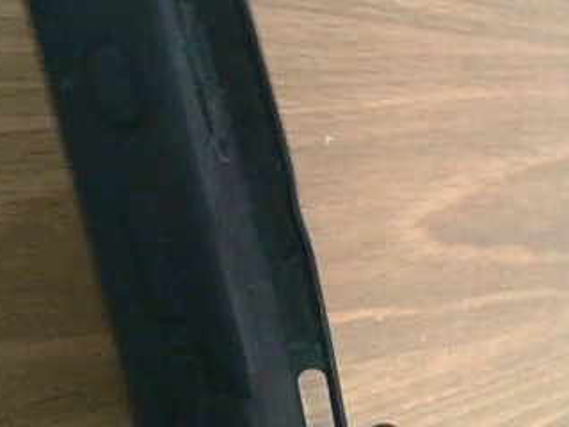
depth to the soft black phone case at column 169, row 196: 54 millimeters
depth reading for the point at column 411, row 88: 164 millimeters
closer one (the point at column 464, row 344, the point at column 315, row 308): The point at column 315, row 308
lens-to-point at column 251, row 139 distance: 118 millimeters
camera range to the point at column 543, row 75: 199 millimeters
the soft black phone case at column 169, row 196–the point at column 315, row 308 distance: 82 millimeters
